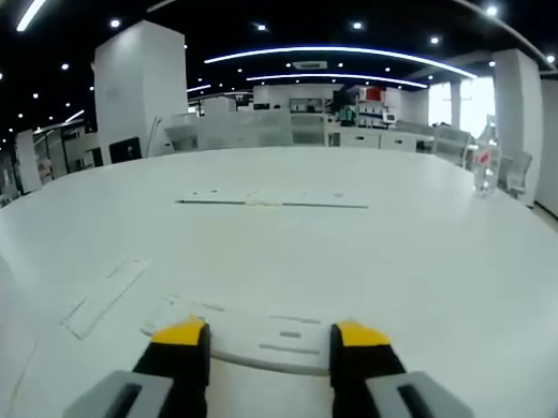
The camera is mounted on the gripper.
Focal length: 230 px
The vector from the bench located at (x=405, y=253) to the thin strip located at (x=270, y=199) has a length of twenty centimetres.
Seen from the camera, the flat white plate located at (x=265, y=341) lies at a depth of twelve centimetres.
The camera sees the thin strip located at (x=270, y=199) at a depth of thirty-three centimetres.
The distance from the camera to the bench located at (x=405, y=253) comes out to nineteen centimetres.
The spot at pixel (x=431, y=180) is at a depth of forty-three centimetres.
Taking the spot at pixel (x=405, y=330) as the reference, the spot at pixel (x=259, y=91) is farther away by four hundred ninety-six centimetres.
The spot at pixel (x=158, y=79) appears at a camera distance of two hundred nineteen centimetres.
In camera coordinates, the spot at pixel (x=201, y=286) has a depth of sixteen centimetres.
